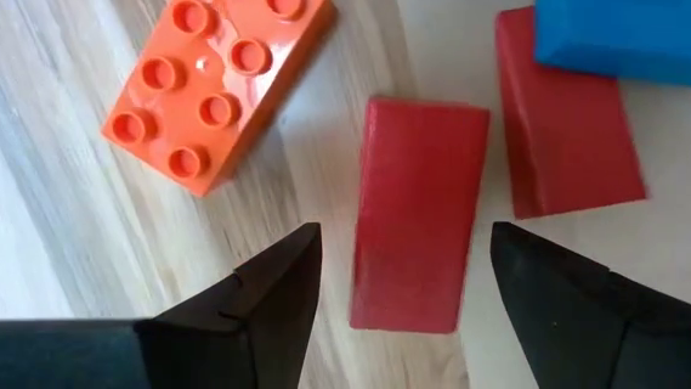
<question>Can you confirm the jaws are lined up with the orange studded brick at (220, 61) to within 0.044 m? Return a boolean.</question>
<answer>false</answer>
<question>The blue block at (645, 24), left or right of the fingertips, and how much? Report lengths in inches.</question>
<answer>2.1 right</answer>
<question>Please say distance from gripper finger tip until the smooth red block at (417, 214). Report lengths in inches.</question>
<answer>0.7</answer>
